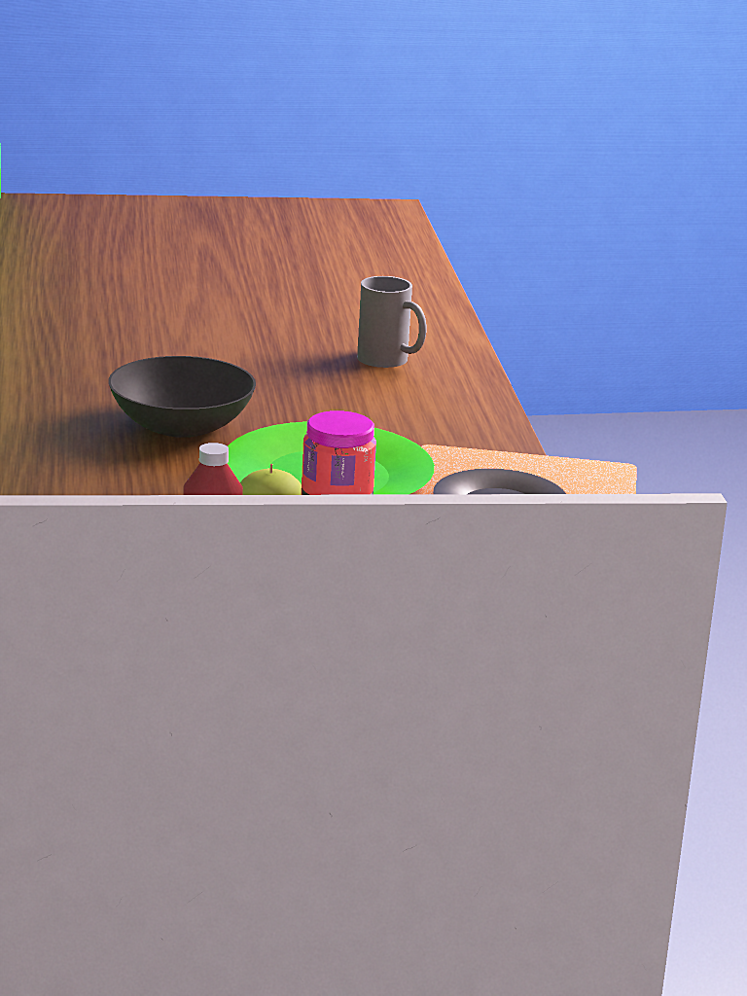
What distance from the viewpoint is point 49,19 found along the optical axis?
14.627ft

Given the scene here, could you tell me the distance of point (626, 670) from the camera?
76.66 inches

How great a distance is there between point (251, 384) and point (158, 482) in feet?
0.723

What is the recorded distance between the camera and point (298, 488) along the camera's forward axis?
2.295 meters

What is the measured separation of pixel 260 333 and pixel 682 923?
1111 millimetres

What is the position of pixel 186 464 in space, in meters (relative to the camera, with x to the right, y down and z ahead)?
(-0.219, -0.039, 2.493)

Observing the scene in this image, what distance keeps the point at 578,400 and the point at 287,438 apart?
8.575 feet

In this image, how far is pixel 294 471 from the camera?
97.45 inches

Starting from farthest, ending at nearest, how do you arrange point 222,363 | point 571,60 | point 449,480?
point 571,60
point 222,363
point 449,480

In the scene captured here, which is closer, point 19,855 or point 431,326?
point 19,855

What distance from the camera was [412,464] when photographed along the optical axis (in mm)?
2489

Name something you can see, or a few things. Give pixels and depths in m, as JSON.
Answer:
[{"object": "bowl", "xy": [182, 392], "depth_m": 2.653}]

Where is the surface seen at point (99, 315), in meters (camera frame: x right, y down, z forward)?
(-0.379, -0.252, 2.946)

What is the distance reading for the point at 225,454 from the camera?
2.166 metres

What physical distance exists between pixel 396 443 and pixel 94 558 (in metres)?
0.762

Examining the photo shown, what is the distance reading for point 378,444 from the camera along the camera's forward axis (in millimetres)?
2540

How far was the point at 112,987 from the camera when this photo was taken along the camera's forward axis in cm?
202.2

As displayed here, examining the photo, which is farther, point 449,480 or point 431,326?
point 431,326
